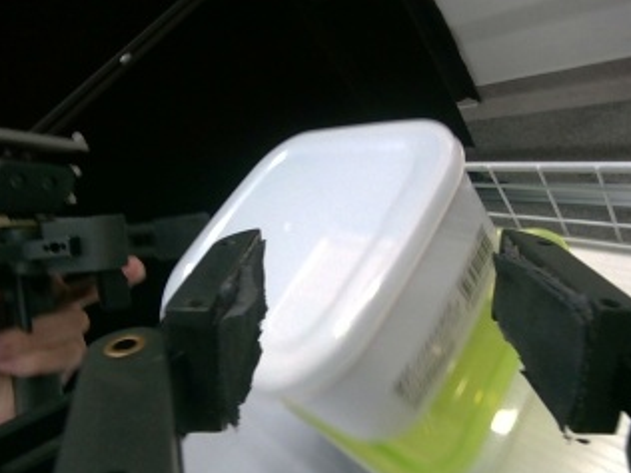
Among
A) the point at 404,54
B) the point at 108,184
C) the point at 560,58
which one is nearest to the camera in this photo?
the point at 108,184

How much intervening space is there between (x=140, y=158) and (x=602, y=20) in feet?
4.64

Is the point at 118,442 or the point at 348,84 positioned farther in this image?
the point at 348,84

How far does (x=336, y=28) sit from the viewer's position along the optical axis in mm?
1328

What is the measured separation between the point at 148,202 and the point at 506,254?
1.12m

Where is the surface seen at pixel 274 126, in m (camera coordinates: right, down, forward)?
(-0.117, -0.319, 1.271)

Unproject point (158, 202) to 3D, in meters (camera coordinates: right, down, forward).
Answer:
(-0.395, -0.086, 1.124)

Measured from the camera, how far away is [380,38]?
51.07 inches

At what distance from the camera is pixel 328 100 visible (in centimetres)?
135.5

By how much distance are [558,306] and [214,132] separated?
3.881 ft

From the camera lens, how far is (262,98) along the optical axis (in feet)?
4.07

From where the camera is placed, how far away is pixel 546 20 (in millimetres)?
1369

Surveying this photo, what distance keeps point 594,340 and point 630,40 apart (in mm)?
1672

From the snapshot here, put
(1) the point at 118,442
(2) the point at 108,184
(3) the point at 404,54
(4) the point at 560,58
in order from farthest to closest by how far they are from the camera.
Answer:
(4) the point at 560,58 > (3) the point at 404,54 > (2) the point at 108,184 > (1) the point at 118,442

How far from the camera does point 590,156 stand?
1287mm

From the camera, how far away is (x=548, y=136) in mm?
1436

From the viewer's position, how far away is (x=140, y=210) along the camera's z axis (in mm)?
1104

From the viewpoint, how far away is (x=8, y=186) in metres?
0.26

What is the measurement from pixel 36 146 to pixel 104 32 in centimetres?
89.5

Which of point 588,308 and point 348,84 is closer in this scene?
point 588,308

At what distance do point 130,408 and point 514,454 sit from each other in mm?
169

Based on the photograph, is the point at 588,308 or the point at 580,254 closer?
the point at 588,308

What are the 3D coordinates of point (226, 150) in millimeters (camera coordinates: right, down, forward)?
(-241, -235, 1204)
